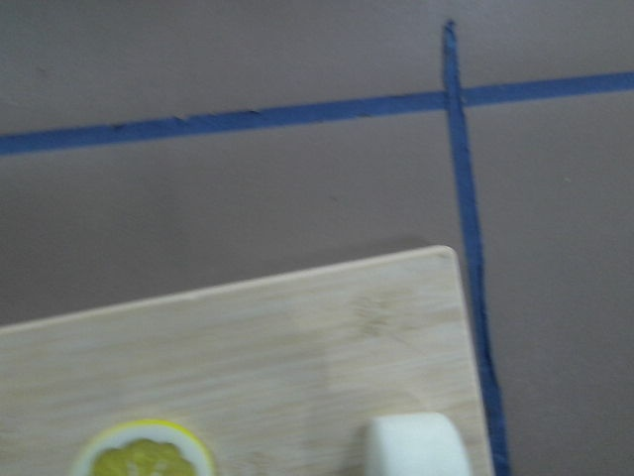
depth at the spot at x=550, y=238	23.2 centimeters
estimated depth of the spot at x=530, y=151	23.4 centimeters
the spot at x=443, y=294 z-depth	20.8 centimeters
